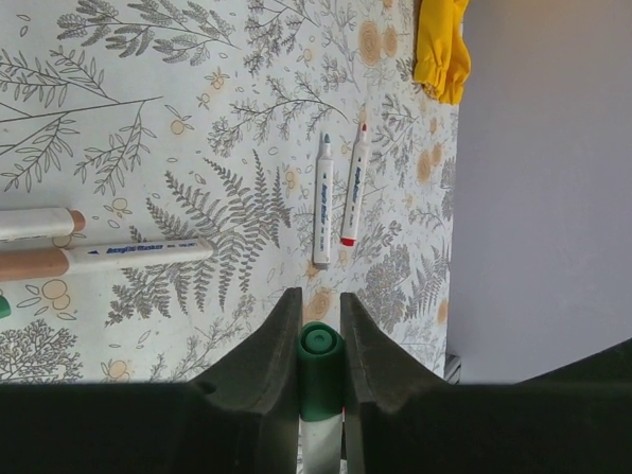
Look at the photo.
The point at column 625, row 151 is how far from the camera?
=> 56.3 cm
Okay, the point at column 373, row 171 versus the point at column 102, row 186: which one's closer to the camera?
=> the point at column 102, row 186
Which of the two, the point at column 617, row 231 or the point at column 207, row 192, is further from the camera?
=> the point at column 617, row 231
